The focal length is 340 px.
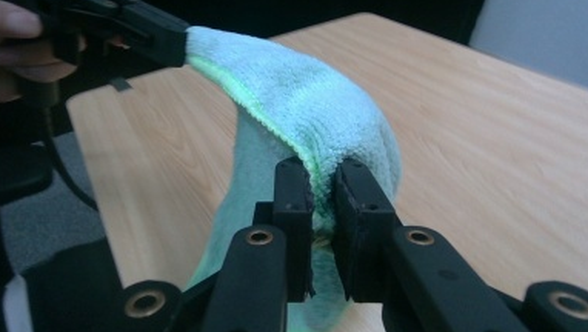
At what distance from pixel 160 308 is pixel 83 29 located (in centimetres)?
19.6

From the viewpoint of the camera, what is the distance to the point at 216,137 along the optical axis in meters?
0.401

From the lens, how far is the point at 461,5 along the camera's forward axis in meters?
1.686

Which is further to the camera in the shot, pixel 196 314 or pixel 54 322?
pixel 54 322

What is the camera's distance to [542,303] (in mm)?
53

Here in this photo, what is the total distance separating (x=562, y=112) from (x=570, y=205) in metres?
0.173

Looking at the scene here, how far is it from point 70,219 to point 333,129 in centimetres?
129.8

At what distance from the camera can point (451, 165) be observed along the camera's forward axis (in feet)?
1.151

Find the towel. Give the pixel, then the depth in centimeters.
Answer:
[287,96], 11.7 centimeters

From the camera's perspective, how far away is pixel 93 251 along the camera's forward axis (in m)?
0.374

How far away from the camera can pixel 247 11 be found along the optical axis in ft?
3.931

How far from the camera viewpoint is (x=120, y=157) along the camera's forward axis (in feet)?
1.242

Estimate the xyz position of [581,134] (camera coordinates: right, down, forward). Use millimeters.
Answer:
(329, -36, 384)

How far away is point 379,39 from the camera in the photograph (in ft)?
2.013

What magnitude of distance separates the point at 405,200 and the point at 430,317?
10.91 inches

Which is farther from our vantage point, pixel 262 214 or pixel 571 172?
pixel 571 172

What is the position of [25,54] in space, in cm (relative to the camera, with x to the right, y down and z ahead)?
(-16.8, -7.0, 20.5)

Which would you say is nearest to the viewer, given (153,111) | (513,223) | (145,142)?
(513,223)
